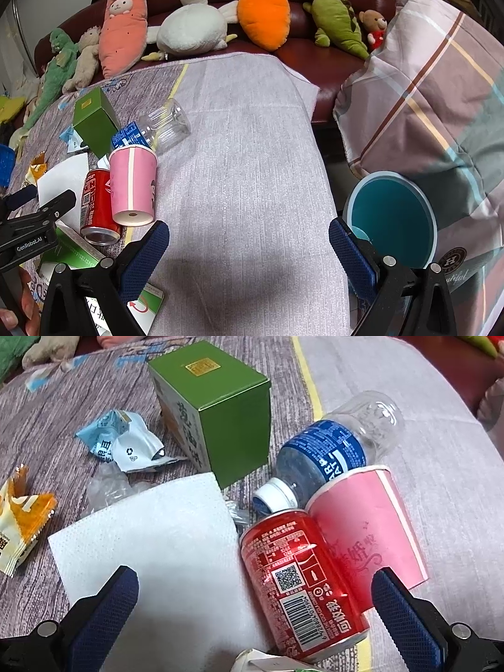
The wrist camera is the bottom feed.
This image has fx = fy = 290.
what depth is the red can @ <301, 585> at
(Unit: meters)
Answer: 0.154 meters
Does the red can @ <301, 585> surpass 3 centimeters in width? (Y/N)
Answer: Y
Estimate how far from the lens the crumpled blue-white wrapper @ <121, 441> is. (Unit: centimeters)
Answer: 24.1 centimeters
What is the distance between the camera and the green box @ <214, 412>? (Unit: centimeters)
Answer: 18.2 centimeters
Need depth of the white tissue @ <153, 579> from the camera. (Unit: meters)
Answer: 0.158 meters
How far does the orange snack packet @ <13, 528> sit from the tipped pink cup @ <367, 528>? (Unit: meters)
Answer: 0.265 meters
